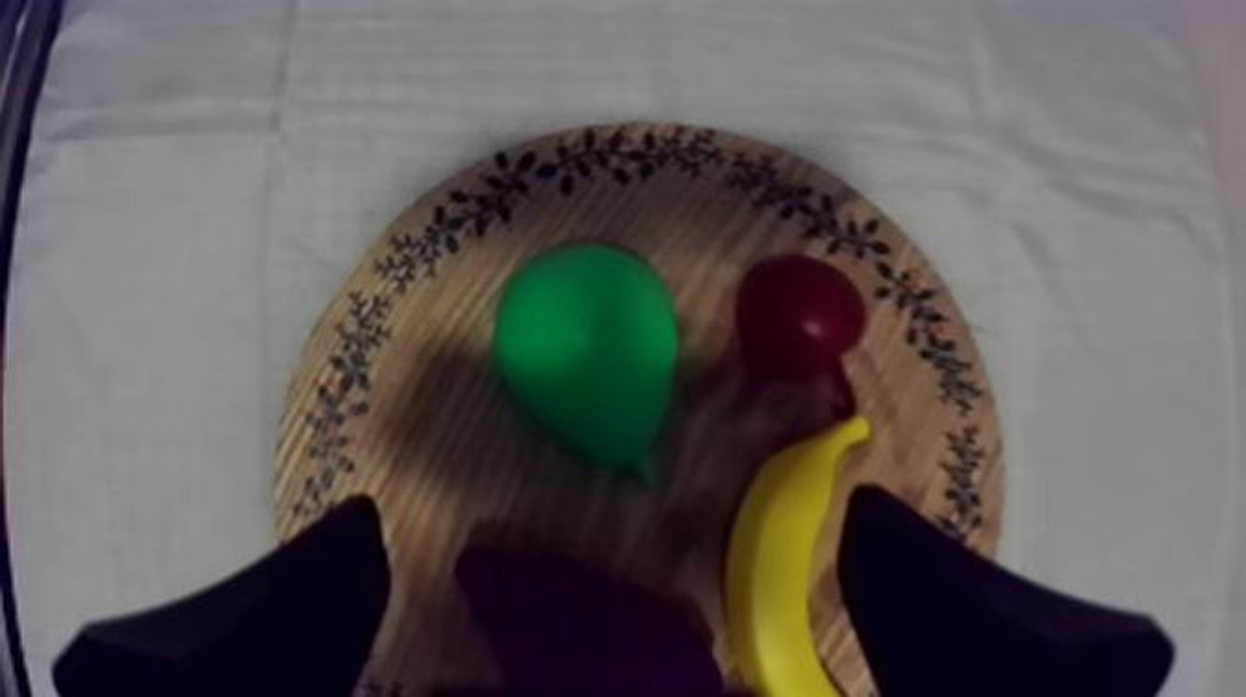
Can you estimate how wide the red fruit at pixel (x=798, y=303) actually is, in m? Format: JSON
Answer:
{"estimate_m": 0.048}
How far does the camera sit from the red fruit at pixel (x=798, y=303), in m? Format: JSON
Answer:
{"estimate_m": 0.249}
If I'm looking through this camera, how far away is the wooden board, in m? Format: JSON
Answer:
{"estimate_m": 0.261}
What's the distance to the banana from the camera position, in m? Format: JSON
Answer:
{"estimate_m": 0.253}
